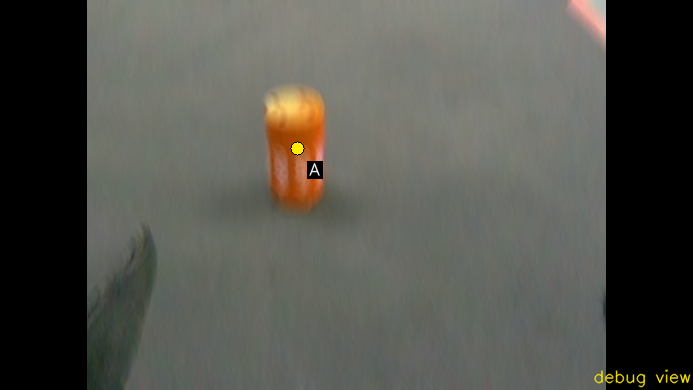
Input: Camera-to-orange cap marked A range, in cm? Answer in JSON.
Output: {"estimate_cm": 41}
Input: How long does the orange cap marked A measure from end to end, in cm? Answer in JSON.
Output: {"estimate_cm": 9}
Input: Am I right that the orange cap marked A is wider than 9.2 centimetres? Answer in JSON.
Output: {"estimate": false}
